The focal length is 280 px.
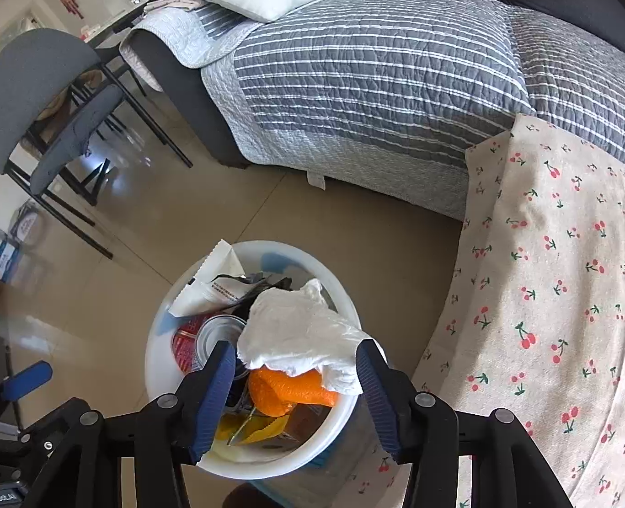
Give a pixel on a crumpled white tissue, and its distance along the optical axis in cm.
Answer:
(295, 333), 14.8 cm

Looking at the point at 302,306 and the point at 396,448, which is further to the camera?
the point at 302,306

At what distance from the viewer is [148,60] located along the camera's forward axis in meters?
0.47

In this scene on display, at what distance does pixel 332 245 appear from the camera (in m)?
0.57

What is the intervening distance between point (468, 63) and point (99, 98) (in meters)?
0.95

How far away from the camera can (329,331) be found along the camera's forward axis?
146 mm

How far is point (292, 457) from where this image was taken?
0.14m

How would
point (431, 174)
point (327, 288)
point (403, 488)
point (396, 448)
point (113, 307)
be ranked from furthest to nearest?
point (113, 307), point (431, 174), point (327, 288), point (403, 488), point (396, 448)

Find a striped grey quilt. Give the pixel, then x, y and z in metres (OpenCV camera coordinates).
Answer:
[386,68], at (0.093, -0.229, 0.284)

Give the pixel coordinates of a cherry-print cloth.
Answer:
(569, 319)

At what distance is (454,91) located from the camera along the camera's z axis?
0.833 feet

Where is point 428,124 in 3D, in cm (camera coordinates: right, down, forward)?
(14.8, -16.7, 31.3)

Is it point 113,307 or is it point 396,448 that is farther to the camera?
point 113,307

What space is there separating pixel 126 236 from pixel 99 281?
19.2 centimetres

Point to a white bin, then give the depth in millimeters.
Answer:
[157, 365], 205 millimeters

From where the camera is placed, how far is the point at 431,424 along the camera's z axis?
0.06 metres

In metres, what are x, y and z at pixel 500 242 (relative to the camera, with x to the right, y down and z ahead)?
(0.140, -0.011, 0.177)

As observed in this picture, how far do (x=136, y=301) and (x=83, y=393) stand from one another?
37.3 cm

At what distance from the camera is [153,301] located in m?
0.65

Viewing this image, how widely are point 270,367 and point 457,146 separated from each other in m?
0.34

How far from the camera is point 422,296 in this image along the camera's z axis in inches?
18.02
